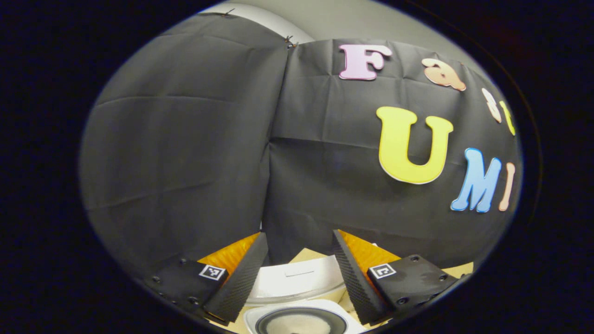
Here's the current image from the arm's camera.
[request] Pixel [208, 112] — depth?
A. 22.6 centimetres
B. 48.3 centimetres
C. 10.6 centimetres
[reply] B. 48.3 centimetres
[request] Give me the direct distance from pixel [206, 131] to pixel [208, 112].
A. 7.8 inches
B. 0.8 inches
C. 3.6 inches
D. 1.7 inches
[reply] C. 3.6 inches
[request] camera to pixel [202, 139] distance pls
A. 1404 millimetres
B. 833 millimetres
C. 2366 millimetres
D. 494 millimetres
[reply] D. 494 millimetres
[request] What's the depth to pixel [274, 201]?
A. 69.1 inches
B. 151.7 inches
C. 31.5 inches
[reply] C. 31.5 inches
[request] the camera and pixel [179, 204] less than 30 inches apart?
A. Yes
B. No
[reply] A. Yes
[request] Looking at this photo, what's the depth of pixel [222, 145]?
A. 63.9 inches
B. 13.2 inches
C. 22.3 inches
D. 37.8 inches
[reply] C. 22.3 inches
